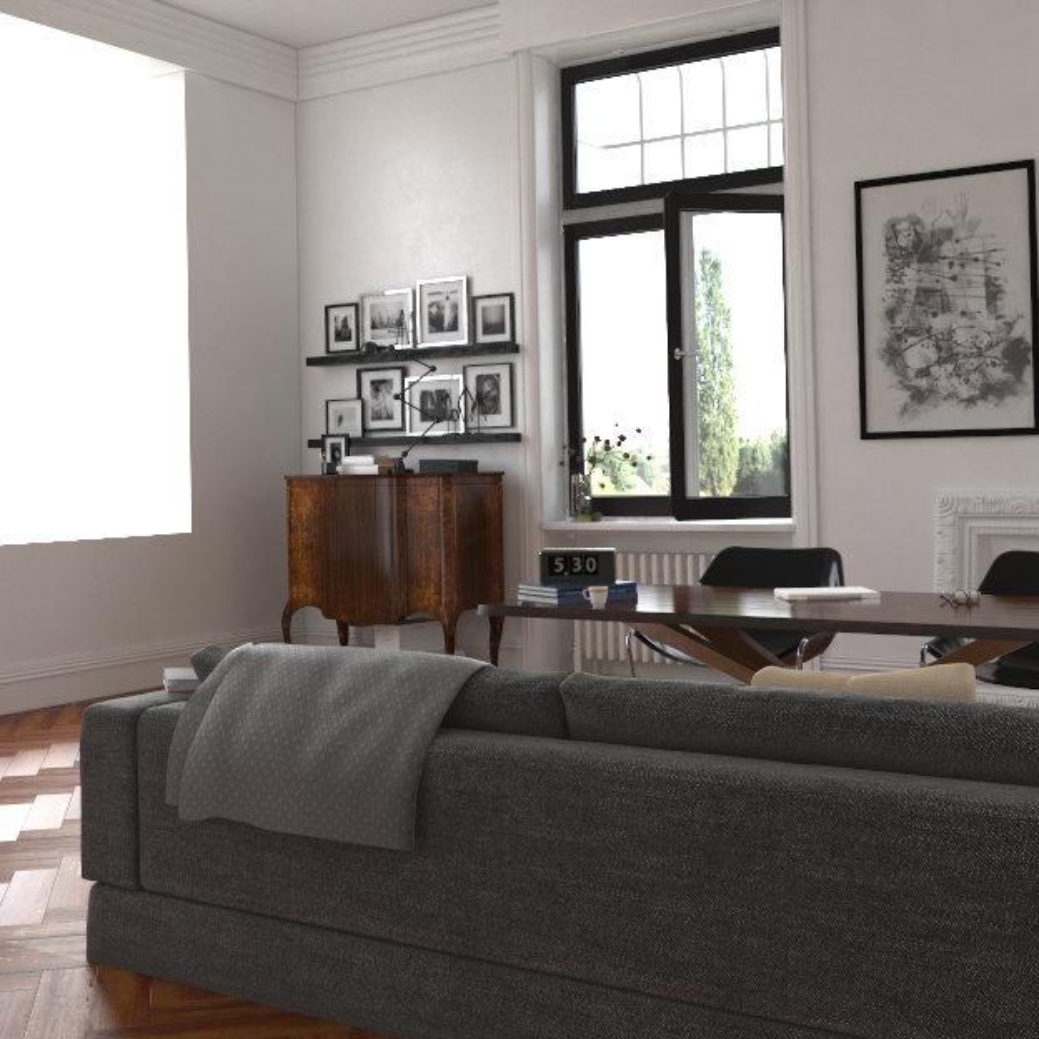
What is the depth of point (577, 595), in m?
5.307
